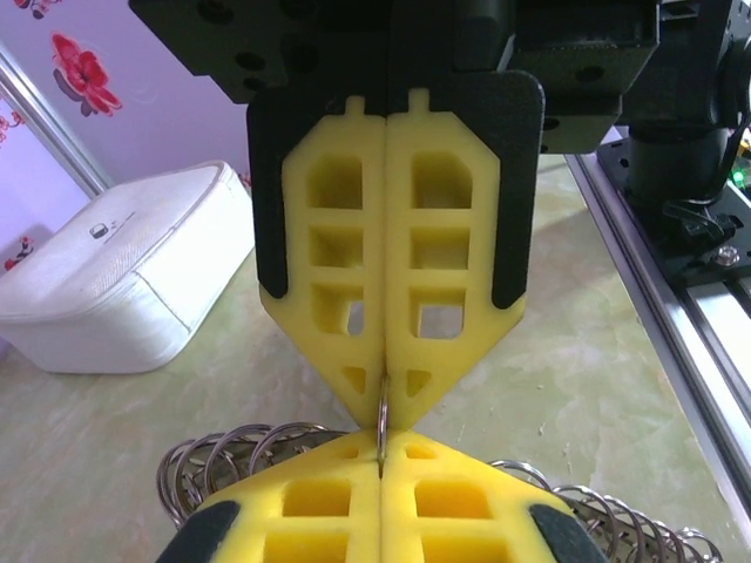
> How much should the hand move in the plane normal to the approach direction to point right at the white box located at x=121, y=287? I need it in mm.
left: 229 and down: 128
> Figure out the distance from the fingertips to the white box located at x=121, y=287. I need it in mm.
379
